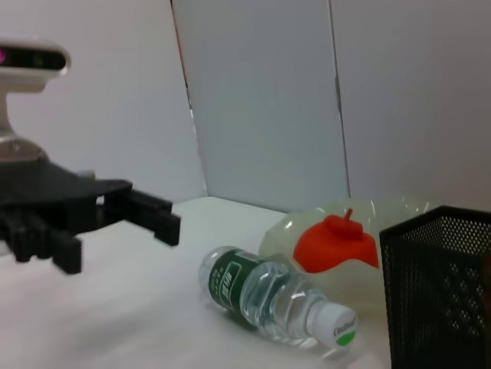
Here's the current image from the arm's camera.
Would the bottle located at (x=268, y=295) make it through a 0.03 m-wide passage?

No

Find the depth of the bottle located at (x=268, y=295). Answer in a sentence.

In this image, the depth of the bottle located at (x=268, y=295) is roughly 0.386 m.

